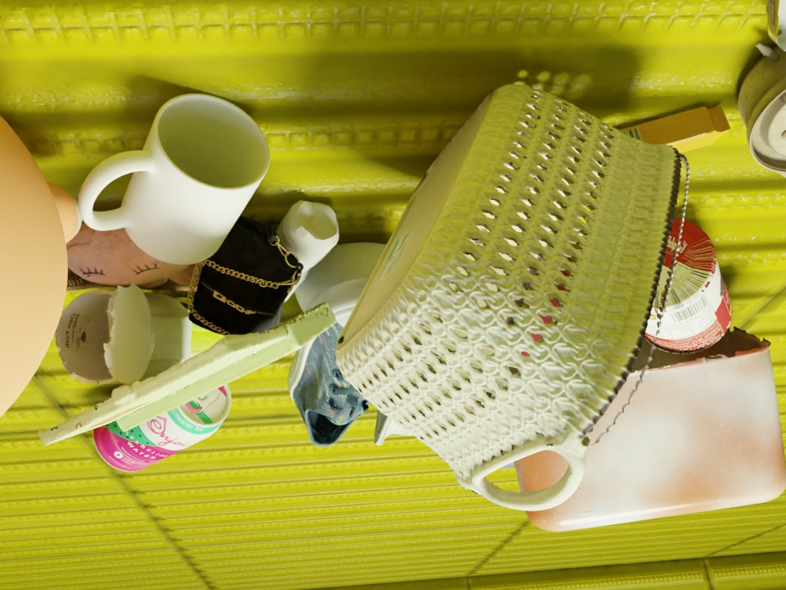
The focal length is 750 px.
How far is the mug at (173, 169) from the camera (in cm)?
48.3
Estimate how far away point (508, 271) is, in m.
0.402
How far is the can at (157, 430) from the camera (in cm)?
84.1
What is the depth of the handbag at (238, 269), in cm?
59.0
